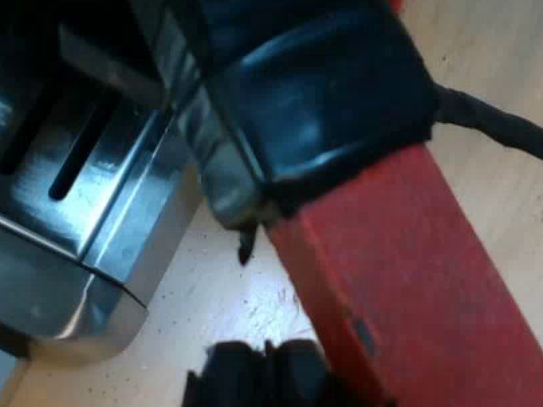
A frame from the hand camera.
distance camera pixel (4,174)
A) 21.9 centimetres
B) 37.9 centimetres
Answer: A
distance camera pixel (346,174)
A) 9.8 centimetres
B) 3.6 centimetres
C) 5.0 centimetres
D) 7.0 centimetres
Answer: A
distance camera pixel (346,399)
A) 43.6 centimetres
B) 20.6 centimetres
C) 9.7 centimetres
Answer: C
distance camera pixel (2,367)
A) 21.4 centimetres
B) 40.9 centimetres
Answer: A
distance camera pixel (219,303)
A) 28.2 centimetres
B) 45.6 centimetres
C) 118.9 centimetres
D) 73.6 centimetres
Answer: A
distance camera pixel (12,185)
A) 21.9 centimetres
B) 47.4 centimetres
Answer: A
